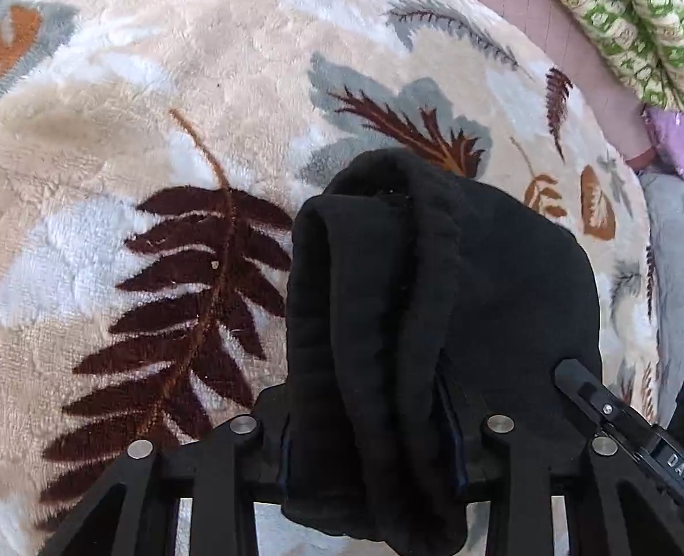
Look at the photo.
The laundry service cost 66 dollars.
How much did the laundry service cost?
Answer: 66 dollars
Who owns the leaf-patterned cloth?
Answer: The photo can't tell us who owns it.
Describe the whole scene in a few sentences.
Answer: A gripper with dark jaws is holding a folded piece of black fabric above a soft, cream-coloured cloth printed with brown, maroon and grey leaves. More fabrics lie at the upper right, including a green and white patterned one and a bit of purple.
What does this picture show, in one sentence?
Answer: It shows a folded black cloth item held by a gripper over a plush, leaf-patterned blanket or cover.
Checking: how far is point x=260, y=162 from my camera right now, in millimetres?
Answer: About 137 mm
